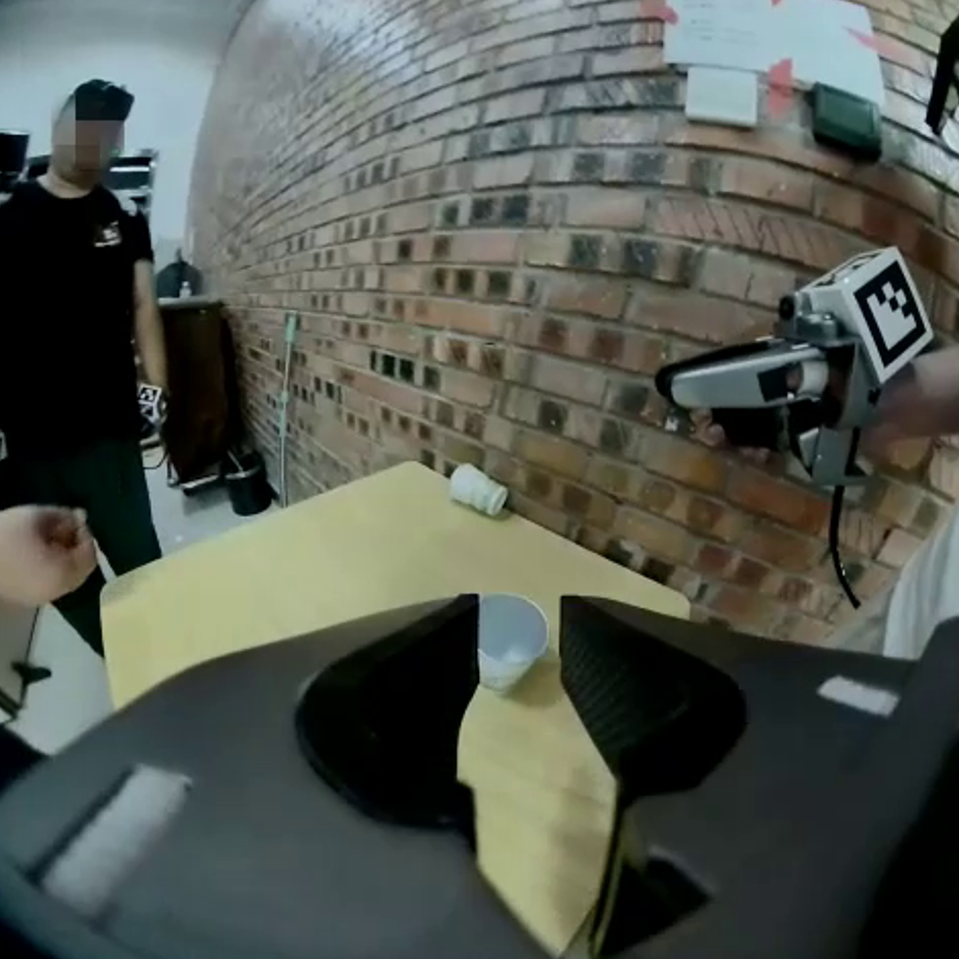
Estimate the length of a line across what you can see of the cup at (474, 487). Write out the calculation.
Physical span ~ 9.9 cm
Edges: (452, 479), (505, 500)
Apparent span = sqrt((505 - 452)**2 + (500 - 479)**2) = 57 px
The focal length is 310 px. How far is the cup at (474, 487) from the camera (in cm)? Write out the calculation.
Distance = focal length * physical span / apparent span = 310 * 9.9 / 57 = 53.8 cm
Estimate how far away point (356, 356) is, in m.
0.695
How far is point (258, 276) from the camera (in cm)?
94.9
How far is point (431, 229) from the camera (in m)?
0.482
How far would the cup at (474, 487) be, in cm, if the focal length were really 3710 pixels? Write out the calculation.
Distance = focal length * physical span / apparent span = 3710 * 9.9 / 57 = 644.4 cm
